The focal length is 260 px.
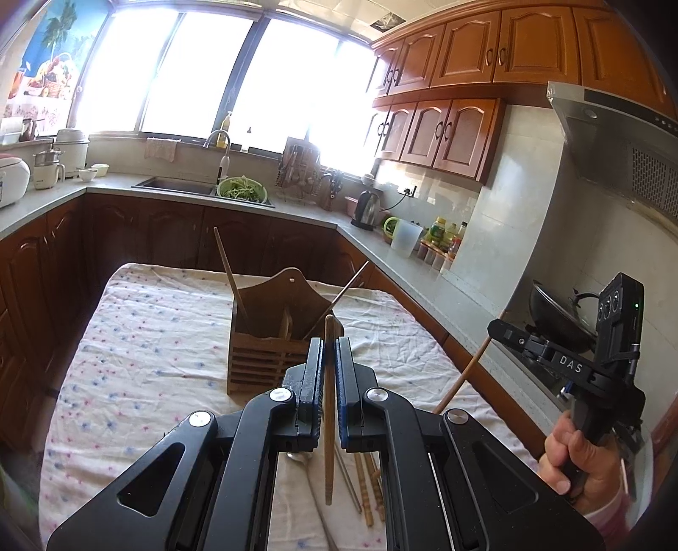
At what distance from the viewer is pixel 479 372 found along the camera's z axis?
55.4 centimetres

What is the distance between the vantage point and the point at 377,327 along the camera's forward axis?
641 mm

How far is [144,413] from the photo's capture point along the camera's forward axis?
0.246 metres

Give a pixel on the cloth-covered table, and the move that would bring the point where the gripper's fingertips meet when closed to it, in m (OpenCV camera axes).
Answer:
(140,339), offset (-0.314, 0.069, 0.223)

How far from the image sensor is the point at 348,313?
2.165 ft

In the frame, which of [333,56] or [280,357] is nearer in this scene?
[280,357]

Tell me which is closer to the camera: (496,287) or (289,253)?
(496,287)

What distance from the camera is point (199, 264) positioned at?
1265 millimetres

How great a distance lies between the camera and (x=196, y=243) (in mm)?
1210

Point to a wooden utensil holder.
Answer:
(276, 334)

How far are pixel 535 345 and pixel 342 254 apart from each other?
119.4cm

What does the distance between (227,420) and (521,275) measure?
995 millimetres

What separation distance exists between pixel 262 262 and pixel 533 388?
1318 millimetres

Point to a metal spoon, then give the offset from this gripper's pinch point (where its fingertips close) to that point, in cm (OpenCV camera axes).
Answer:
[305,466], offset (-2.5, 20.3, 13.7)

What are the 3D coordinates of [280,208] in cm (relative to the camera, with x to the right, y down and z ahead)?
(-24.5, -37.9, 137.4)

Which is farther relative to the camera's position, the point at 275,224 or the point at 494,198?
the point at 275,224

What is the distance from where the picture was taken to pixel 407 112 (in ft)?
4.329

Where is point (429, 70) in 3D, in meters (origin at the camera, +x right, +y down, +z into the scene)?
(0.550, -1.100, 0.975)

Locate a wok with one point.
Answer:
[559, 313]

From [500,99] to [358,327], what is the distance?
3.661 feet

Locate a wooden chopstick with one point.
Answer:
(328,407)

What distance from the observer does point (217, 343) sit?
1.382 ft
